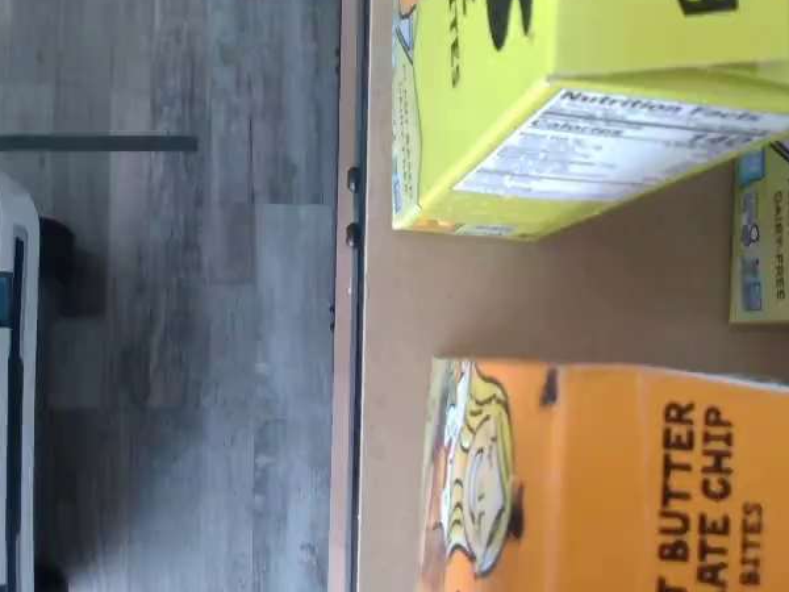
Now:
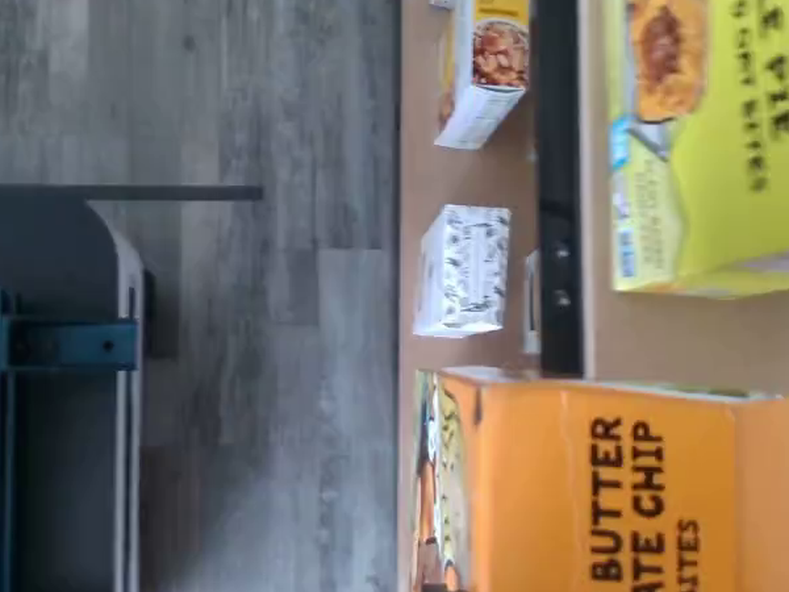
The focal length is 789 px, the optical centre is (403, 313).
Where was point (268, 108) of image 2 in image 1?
[203, 52]
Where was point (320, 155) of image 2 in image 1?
[258, 104]
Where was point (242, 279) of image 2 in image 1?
[174, 234]
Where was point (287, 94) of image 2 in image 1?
[223, 37]
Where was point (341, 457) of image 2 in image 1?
[277, 421]
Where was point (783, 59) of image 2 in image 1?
out of view
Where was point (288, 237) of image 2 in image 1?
[224, 190]
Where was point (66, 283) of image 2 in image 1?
out of view
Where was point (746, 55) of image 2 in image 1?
out of view
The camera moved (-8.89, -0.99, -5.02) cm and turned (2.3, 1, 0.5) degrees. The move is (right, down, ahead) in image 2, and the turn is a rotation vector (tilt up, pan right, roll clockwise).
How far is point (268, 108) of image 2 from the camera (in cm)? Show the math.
Same point in image 1: (203, 52)
Lens distortion: small
Corrected for the turn = (203, 52) rotated by (-2.3, -1, -0.5) degrees = (189, 87)
Shift in x = 189 - 268 = -79 px
Pixels from centre = 189 - 403 = -214 px
Depth = (focal length * move right - pixels from centre * move ahead) / shift = (789 * (-8.89) - (-214) * (-5.02)) / (-79) = (-7014.21 - 1074.28) / (-79) = -8088.49 / (-79) = 102.4 cm
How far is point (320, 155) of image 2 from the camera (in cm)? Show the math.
Same point in image 1: (258, 104)
Lens distortion: small
Corrected for the turn = (258, 104) rotated by (-2.3, -1, -0.5) degrees = (244, 138)
Shift in x = 244 - 320 = -76 px
Pixels from centre = 244 - 403 = -159 px
Depth = (focal length * move right - pixels from centre * move ahead) / shift = (789 * (-8.89) - (-159) * (-5.02)) / (-76) = (-7014.21 - 798.18) / (-76) = -7812.39 / (-76) = 102.8 cm
